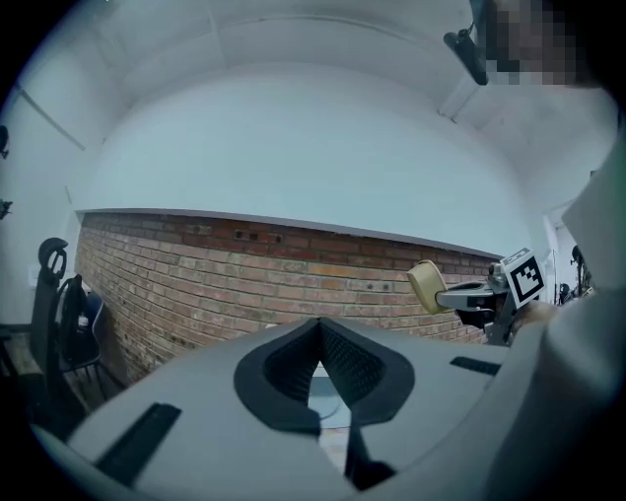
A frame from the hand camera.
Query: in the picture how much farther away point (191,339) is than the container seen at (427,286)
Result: by 12.6 inches
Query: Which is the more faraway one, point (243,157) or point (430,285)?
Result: Looks like point (243,157).
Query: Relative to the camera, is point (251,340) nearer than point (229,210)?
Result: Yes
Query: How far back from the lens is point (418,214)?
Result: 23.8 inches from the camera.
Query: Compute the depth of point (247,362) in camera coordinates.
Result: It's about 2.1 inches away.
